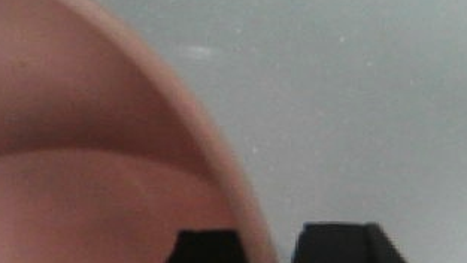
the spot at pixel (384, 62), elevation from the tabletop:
0 mm
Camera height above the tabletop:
193 mm
